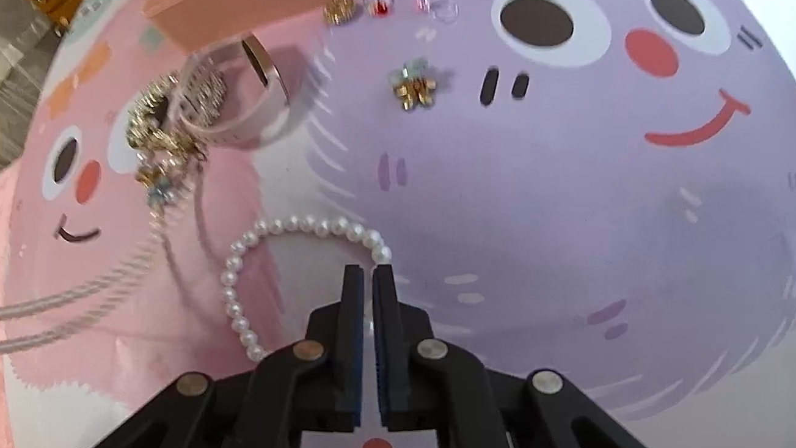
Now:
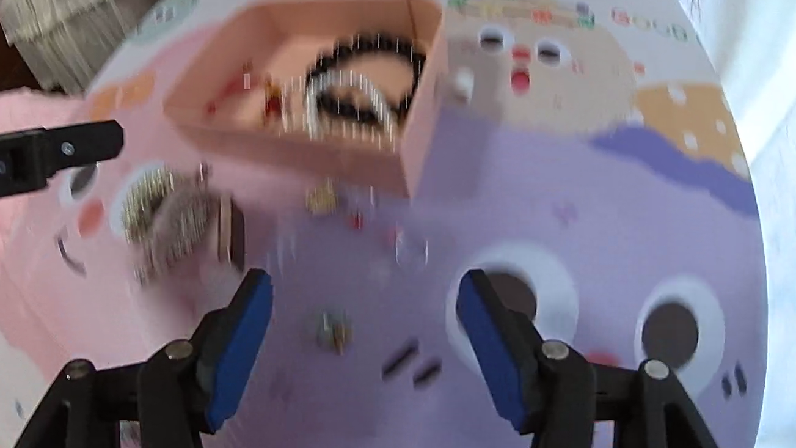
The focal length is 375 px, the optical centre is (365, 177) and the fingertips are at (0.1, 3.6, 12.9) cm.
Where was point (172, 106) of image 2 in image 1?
[152, 6]
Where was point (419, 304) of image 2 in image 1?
[476, 41]
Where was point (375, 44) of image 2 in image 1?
out of view
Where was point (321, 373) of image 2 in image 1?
[424, 127]
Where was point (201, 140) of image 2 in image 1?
[187, 39]
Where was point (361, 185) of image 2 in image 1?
out of view
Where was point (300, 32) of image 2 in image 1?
out of view
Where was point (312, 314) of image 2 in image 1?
[382, 83]
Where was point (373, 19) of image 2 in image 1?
out of view
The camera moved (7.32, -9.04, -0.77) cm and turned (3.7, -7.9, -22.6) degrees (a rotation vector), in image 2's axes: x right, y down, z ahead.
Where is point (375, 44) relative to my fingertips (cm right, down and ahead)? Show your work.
Same point in image 1: out of view, so can't triangulate
Estimated depth ≈ 26.7 cm
Right of the camera ≈ 0.7 cm
Down from the camera ≈ -9.9 cm
From the fingertips = (right, down, depth) − fingertips = (0.7, -9.9, 26.7) − (0.1, 3.6, 12.9) = (0.6, -13.5, 13.8) cm
Would the fingertips close on that exact spot? no
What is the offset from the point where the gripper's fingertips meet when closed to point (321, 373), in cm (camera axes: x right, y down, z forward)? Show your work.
Same point in image 1: (424, 127)
Lens distortion: too large to triangulate
Estimated depth ≈ 16.7 cm
Right of the camera ≈ -2.2 cm
Down from the camera ≈ 9.7 cm
From the fingertips = (right, down, depth) − fingertips = (-2.2, 9.7, 16.7) − (0.1, 3.6, 12.9) = (-2.3, 6.1, 3.8) cm
Would the fingertips close on that exact spot? no
